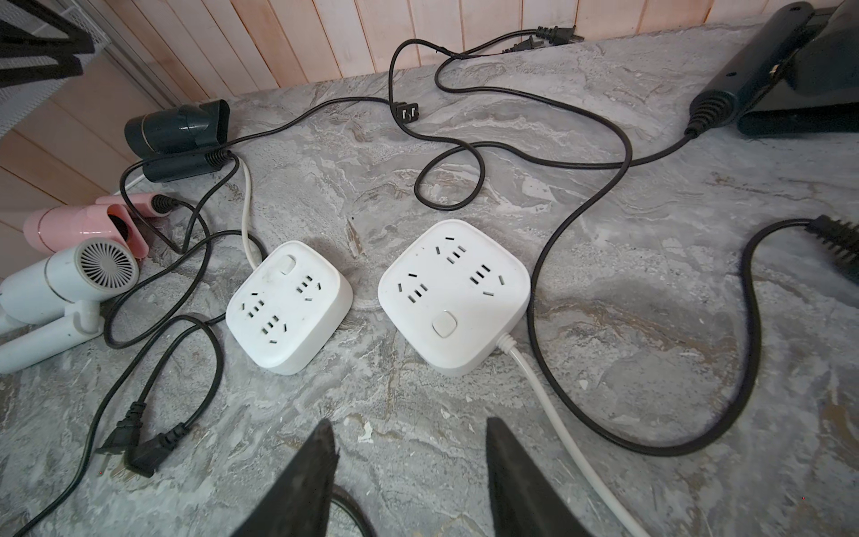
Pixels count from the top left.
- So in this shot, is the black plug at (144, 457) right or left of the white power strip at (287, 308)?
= left
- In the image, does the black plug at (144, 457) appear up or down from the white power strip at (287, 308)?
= down
